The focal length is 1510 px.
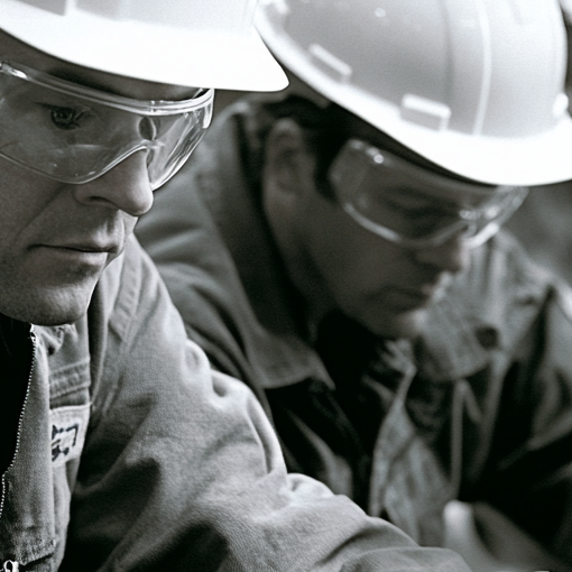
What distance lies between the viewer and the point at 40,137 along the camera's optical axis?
1.63 meters

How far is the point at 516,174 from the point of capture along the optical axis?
238 centimetres

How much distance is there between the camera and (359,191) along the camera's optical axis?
2468 millimetres

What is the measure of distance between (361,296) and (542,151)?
1.25ft

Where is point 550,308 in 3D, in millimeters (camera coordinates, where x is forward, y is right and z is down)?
(3029, 531, 46)

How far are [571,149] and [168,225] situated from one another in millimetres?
693

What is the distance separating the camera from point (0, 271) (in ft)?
5.63

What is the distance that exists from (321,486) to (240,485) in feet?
0.55

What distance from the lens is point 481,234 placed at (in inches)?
98.6

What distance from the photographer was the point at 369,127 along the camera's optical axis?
245 cm

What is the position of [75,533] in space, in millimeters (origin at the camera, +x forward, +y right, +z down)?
(2001, -280, 329)

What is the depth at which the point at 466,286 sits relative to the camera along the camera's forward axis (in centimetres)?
292

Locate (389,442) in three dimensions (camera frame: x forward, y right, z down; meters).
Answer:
(2.65, 0.18, 0.28)

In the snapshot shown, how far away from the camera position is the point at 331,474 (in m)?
2.50

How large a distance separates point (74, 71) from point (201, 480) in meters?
0.59

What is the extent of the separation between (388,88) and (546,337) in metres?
0.77

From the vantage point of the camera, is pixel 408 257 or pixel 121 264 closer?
pixel 121 264

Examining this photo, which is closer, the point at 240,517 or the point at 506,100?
the point at 240,517

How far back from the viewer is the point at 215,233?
100 inches

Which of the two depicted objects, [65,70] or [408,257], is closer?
[65,70]

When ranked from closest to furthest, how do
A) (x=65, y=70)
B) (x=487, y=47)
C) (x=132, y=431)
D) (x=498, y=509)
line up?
1. (x=65, y=70)
2. (x=132, y=431)
3. (x=487, y=47)
4. (x=498, y=509)

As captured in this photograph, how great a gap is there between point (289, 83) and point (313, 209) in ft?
0.73

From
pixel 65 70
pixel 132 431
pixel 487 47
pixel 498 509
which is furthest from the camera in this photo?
pixel 498 509
